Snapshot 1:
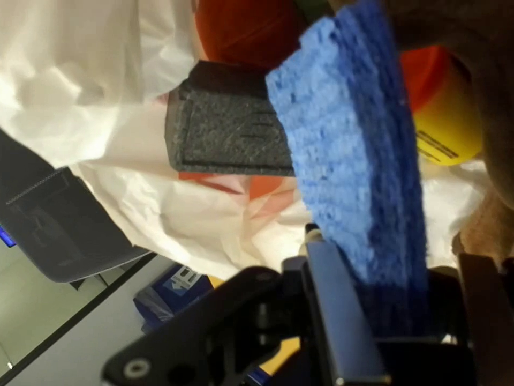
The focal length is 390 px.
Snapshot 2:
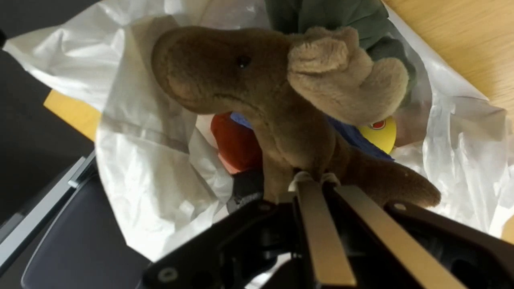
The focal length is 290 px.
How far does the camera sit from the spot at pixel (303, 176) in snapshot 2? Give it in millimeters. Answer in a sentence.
The distance from the camera to the spot at pixel (303, 176) in snapshot 2 is 156 millimeters.

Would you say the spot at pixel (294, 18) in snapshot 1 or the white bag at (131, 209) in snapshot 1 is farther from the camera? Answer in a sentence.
In terms of distance to the camera, between the spot at pixel (294, 18) in snapshot 1 and the white bag at (131, 209) in snapshot 1 the larger belongs to the white bag at (131, 209) in snapshot 1.

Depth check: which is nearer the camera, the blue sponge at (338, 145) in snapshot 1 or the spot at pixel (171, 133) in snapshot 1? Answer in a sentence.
In the depth comparison of the blue sponge at (338, 145) in snapshot 1 and the spot at pixel (171, 133) in snapshot 1, the closer one is the blue sponge at (338, 145) in snapshot 1.

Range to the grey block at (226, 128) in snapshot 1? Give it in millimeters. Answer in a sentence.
The distance from the camera to the grey block at (226, 128) in snapshot 1 is 189 millimeters.

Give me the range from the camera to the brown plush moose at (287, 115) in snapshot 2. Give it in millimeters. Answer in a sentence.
The brown plush moose at (287, 115) in snapshot 2 appears at a camera distance of 142 millimeters.

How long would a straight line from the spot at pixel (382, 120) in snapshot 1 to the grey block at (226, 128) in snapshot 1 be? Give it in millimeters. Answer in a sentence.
The estimated distance from the grey block at (226, 128) in snapshot 1 to the spot at pixel (382, 120) in snapshot 1 is 107 millimeters.

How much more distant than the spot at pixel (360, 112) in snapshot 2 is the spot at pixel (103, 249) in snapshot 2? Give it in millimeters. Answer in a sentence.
The depth of the spot at pixel (103, 249) in snapshot 2 exceeds that of the spot at pixel (360, 112) in snapshot 2 by 559 millimeters.

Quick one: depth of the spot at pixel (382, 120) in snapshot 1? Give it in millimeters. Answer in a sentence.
Relative to the camera, the spot at pixel (382, 120) in snapshot 1 sits at a depth of 92 millimeters.

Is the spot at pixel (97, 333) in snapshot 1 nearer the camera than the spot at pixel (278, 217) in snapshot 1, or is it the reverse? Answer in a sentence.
Looking at the spot at pixel (97, 333) in snapshot 1 and the spot at pixel (278, 217) in snapshot 1, the camera sits closer to the spot at pixel (278, 217) in snapshot 1.

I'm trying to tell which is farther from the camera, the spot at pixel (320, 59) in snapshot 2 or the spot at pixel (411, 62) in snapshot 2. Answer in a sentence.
Given the spot at pixel (320, 59) in snapshot 2 and the spot at pixel (411, 62) in snapshot 2, the farther one from the lens is the spot at pixel (411, 62) in snapshot 2.

